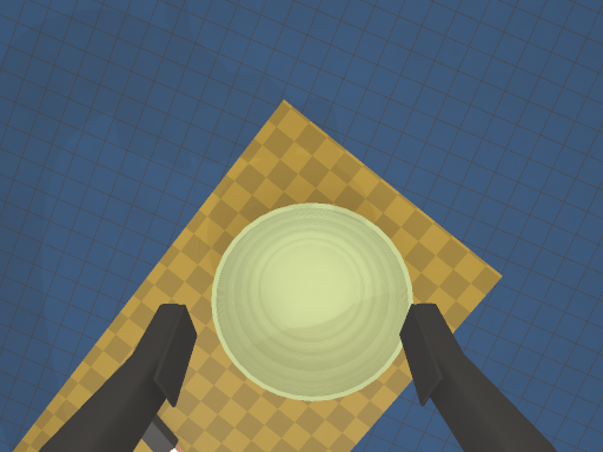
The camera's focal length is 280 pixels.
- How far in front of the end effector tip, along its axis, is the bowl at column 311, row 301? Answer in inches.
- 2.4 inches
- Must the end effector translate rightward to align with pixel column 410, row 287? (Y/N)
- Y
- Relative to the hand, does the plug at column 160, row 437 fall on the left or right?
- left
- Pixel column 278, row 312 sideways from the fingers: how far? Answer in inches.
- left: 0.6 inches
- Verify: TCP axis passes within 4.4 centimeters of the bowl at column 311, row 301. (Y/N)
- N
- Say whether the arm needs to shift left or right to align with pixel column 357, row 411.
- right
